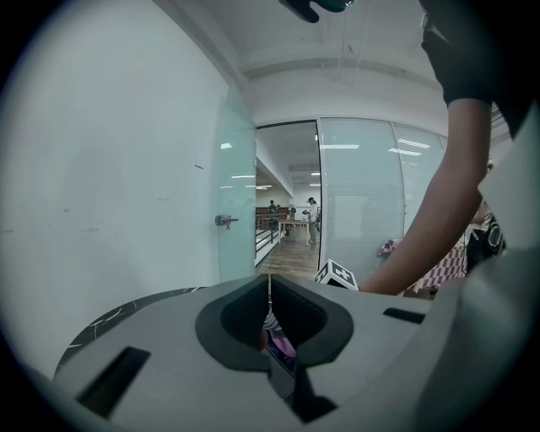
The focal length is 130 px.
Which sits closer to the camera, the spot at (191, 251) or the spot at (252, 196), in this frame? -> The spot at (191, 251)
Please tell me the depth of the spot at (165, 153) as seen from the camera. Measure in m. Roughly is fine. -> Approximately 0.6 metres
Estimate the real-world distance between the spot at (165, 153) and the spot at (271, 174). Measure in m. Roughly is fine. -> Approximately 2.0 metres
